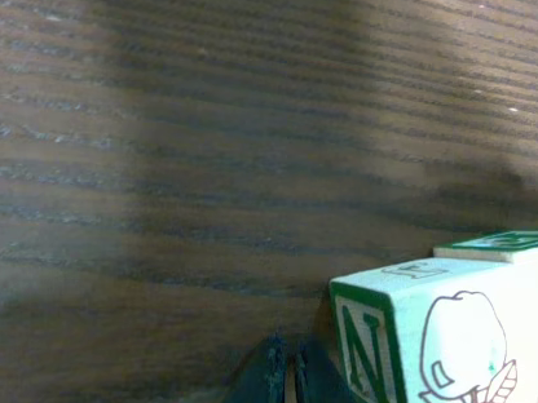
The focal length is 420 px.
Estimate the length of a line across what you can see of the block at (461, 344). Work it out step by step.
Real size ≈ 3.9 cm
Edge pixels: (343, 364), (532, 333)
Size in the image = sqrt((532 - 343)^2 + (364 - 333)^2) = 192 px
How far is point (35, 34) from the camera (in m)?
0.085
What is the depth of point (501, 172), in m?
0.121
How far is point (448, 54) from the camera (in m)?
0.117
